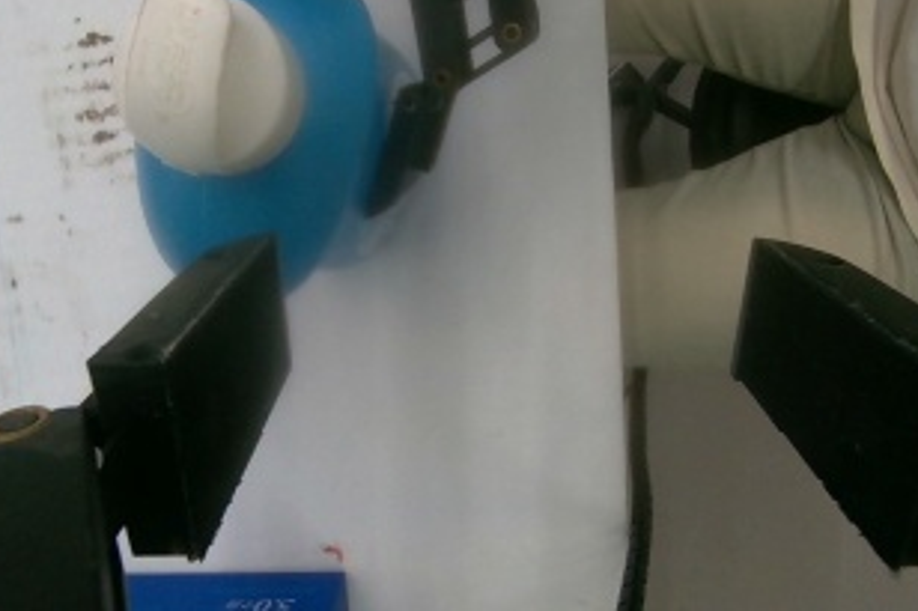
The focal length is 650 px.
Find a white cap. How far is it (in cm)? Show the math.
Position in the image: (207, 76)
Endpoints: (125, 35), (293, 133)
Apparent span = √((293 - 125)² + (133 - 35)²) = 194 px
True span ≈ 4.1 cm
Depth = focal length · true span / apparent span = 650 · 4.1 / 194 = 13.7 cm
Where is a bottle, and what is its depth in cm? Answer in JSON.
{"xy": [254, 70], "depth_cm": 14.1}
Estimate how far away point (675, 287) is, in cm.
43.1
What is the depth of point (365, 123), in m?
0.177
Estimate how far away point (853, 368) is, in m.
0.078
